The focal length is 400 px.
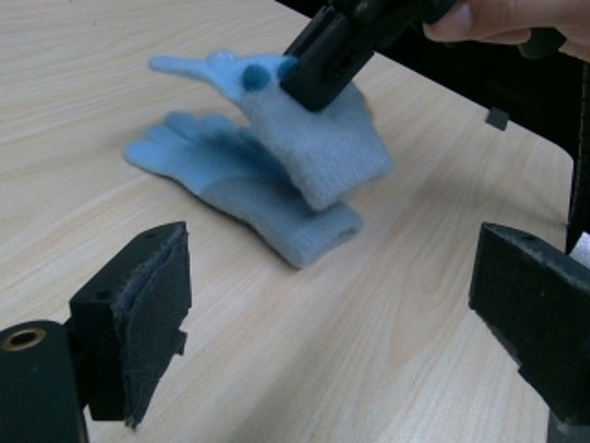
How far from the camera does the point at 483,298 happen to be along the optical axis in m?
0.091

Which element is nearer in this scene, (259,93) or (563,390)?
(563,390)

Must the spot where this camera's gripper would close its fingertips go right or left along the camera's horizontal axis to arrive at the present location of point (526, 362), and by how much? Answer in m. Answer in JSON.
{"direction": "right", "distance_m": 0.035}

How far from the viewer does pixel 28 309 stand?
5.81 inches

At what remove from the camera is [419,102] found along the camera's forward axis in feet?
1.288

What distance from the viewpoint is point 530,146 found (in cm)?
38.5

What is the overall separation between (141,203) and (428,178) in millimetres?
200

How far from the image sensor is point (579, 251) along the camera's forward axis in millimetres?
279

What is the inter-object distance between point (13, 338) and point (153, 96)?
24.0 cm

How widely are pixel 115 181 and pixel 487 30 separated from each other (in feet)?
0.609

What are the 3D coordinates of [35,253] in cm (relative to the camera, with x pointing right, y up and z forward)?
(-10.7, -1.3, 16.5)

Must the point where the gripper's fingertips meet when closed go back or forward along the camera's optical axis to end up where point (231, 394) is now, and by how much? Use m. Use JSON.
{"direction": "forward", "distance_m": 0.033}

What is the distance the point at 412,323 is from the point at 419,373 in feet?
0.083

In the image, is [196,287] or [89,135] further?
[89,135]

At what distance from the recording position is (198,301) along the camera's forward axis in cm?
16.9

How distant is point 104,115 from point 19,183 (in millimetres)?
74

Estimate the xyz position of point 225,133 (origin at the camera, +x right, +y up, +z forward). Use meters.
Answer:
(-0.043, 0.054, 0.247)

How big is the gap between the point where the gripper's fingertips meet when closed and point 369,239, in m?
0.119

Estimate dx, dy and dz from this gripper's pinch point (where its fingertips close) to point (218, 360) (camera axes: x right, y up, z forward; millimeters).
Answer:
(-40, -47, 41)

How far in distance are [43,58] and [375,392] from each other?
29.3 cm

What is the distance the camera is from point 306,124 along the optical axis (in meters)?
0.180

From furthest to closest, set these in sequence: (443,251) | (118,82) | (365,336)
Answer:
(118,82) → (443,251) → (365,336)

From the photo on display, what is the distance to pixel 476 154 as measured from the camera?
34.4 centimetres

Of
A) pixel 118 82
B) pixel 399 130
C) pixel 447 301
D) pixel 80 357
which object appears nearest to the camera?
pixel 80 357

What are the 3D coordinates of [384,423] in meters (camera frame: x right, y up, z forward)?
(0.034, -0.078, 0.153)

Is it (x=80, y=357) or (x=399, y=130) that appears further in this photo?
(x=399, y=130)

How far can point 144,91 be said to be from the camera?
27.4 cm
